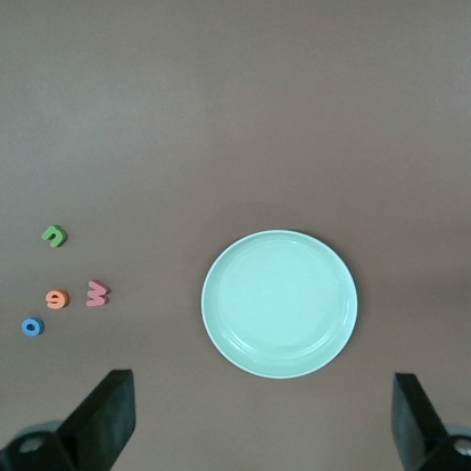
remaining gripper advance to the blue plate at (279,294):
0.404 metres
